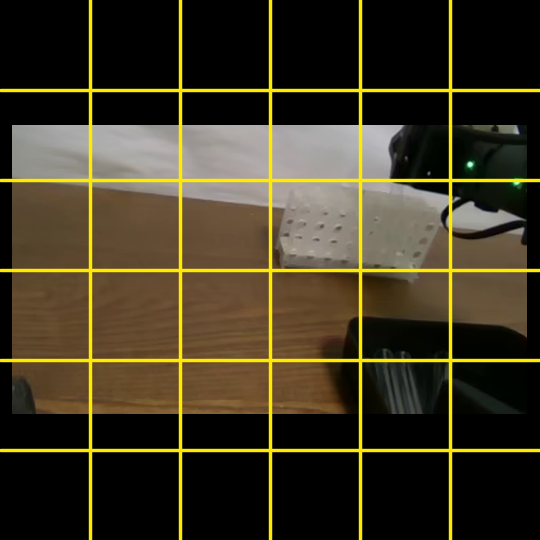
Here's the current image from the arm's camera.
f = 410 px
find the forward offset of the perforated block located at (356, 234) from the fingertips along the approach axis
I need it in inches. about 15.3 inches
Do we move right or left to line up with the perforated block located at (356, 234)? right
